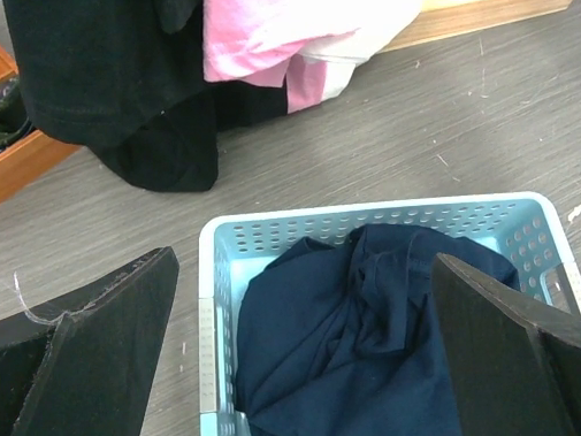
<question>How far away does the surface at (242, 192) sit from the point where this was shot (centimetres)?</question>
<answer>46.5cm.</answer>
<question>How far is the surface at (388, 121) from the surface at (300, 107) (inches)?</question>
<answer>4.2in.</answer>
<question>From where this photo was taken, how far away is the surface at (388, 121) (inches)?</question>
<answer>19.8in.</answer>
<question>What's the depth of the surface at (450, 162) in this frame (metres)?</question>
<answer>0.482m.</answer>
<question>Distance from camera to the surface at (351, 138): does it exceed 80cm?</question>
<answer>No.</answer>
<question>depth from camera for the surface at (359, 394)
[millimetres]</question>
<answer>296mm.</answer>
